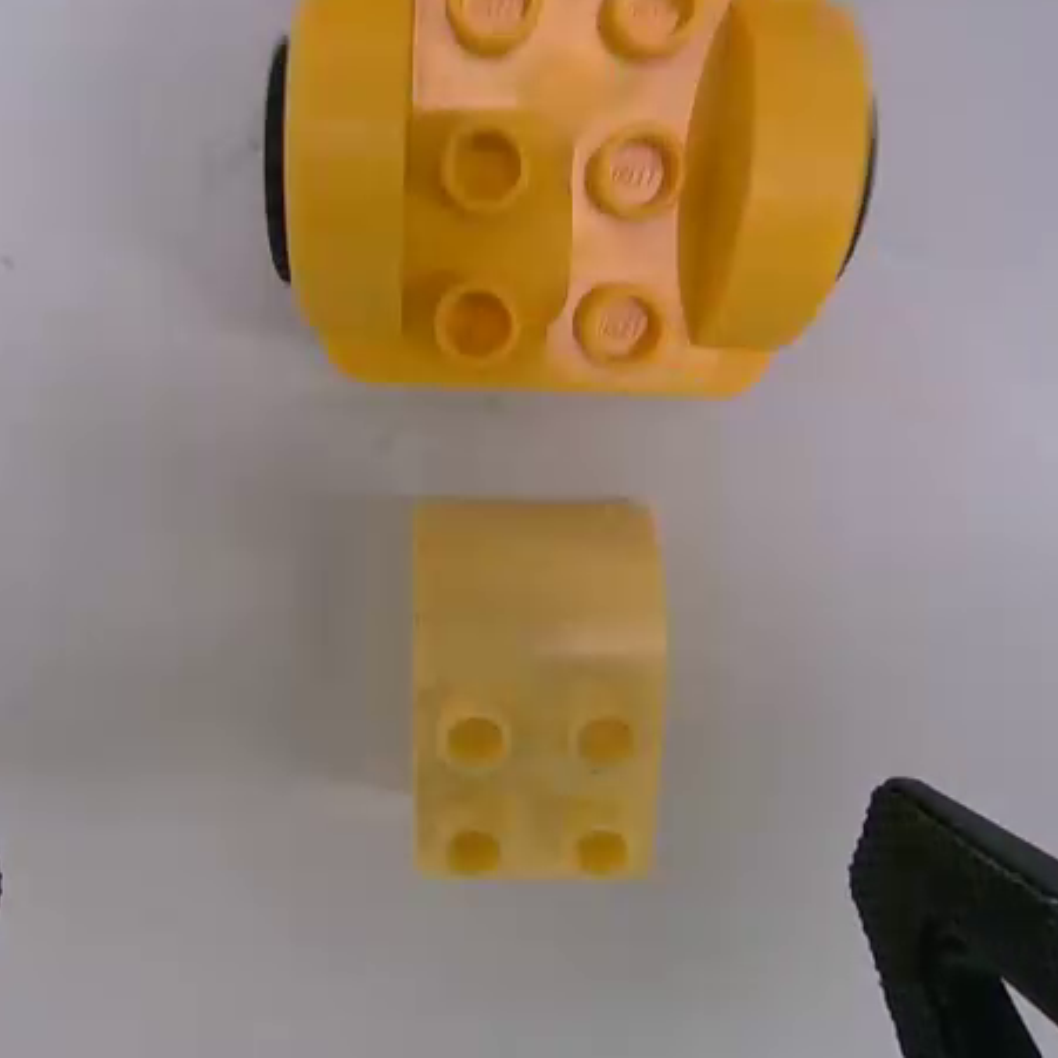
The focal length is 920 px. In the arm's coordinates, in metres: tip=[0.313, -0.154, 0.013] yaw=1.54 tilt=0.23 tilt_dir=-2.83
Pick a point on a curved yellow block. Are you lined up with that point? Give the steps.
Curved yellow block: pixel (543, 683)
Going straight down, the gripper lands at: (439, 746)
Error right in the picture ≈ 0.013 m
Error up in the picture ≈ 0.008 m
Picture right, in the arm's axes = (cos(yaw), sin(yaw)) = (cos(1.54), sin(1.54)) = (0.031, 1.000)
Picture up, in the arm's axes = (-sin(yaw), cos(yaw)) = (-1.000, 0.031)
Move = error right × picture right + error up × picture up = 0.013 × (0.031, 1.000) + 0.008 × (-1.000, 0.031) = (-0.008, 0.013) m
Goal = tip + move = (0.313, -0.154) + (-0.008, 0.013) = (0.305, -0.141) m
Length of the move = √((-0.008)² + 0.013²) = 0.015 m
Lined up (within 0.02 m)? 0.015 < 0.02, so yes
